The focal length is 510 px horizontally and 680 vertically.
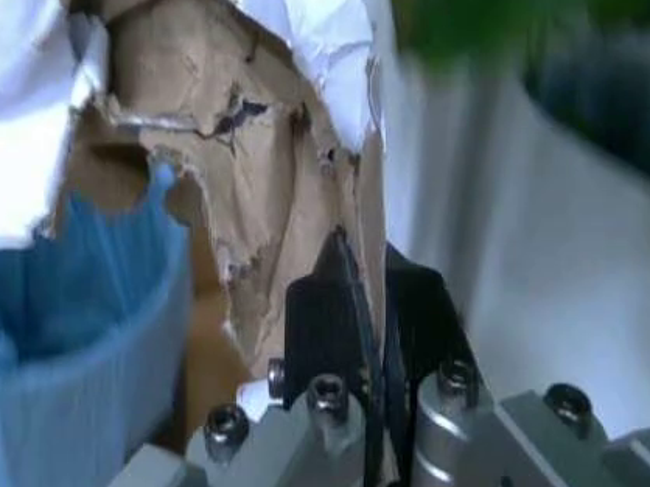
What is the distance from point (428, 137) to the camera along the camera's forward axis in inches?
24.48

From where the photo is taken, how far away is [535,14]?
0.186m

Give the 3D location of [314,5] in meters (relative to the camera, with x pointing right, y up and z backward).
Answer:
(-0.003, 0.043, -0.122)

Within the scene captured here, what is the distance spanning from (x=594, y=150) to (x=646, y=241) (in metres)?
0.061

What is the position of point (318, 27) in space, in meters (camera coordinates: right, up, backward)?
(-0.002, 0.039, -0.122)

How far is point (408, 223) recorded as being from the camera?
0.659 m

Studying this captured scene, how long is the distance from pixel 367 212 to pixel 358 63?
0.027m

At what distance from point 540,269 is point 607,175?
8.5 centimetres

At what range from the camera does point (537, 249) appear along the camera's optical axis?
0.418m

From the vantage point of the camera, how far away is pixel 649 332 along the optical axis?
0.334 metres

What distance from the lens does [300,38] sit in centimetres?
12.3

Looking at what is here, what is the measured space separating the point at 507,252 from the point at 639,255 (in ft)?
0.467

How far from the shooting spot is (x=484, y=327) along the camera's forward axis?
51.2 centimetres

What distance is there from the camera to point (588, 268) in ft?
1.199

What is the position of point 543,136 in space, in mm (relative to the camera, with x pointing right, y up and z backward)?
(175, 65, -415)

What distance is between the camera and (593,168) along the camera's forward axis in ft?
1.171
